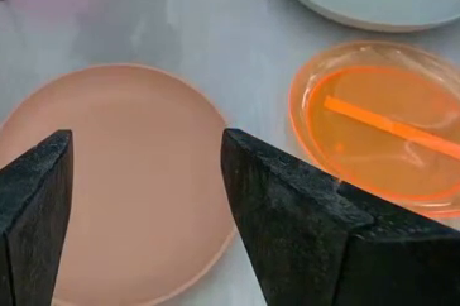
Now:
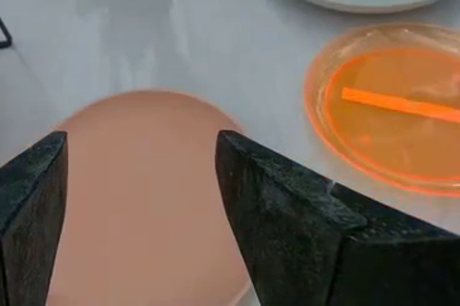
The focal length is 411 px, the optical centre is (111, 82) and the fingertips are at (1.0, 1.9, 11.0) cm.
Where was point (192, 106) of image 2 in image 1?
[179, 91]
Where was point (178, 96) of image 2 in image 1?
[166, 78]
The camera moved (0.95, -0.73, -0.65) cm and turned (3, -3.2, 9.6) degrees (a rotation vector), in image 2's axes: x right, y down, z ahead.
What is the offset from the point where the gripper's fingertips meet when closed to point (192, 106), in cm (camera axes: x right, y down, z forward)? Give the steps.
Same point in image 1: (179, 91)
Lens distortion: small
With the camera's turn undone = (179, 91) rotated by (-3, 3.2, -9.6) degrees = (205, 99)
Shift in x = 205 - 192 = 13 px
Pixels from centre = 205 - 111 = 94 px
Depth = (focal length * move right - pixels from centre * move ahead) / shift = (411 * 0.95 - 94 * (-0.65)) / 13 = (390.45 - (-61.1)) / 13 = 451.55 / 13 = 34.7 cm
Right of the camera = (x - centre x) * depth / focal length = (192 - 111) * 34.7 / 411 = 6.8 cm
Down from the camera = (y - centre y) * depth / focal length = (106 - 82) * 34.7 / 411 = 2.0 cm
Offset = (right, down, depth) - fingertips = (6.8, 2.0, 34.7) - (1.0, 1.9, 11.0) = (5.8, 0.1, 23.7) cm
Is that point where the fingertips would close? no
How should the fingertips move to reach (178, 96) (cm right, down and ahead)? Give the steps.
Same point in image 1: (166, 78)
Lens distortion: small
With the camera's turn undone = (166, 78) rotated by (-3, 3.2, -9.6) degrees = (190, 88)
Shift in x = 190 - 178 = 12 px
Pixels from centre = 190 - 111 = 79 px
Depth = (focal length * move right - pixels from centre * move ahead) / shift = (411 * 0.95 - 79 * (-0.65)) / 12 = (390.45 - (-51.35)) / 12 = 441.8 / 12 = 36.8 cm
Right of the camera = (x - centre x) * depth / focal length = (178 - 111) * 36.8 / 411 = 6.0 cm
Down from the camera = (y - centre y) * depth / focal length = (96 - 82) * 36.8 / 411 = 1.3 cm
Offset = (right, down, depth) - fingertips = (6.0, 1.3, 36.8) - (1.0, 1.9, 11.0) = (5.0, -0.6, 25.8) cm
Is that point where the fingertips would close? no
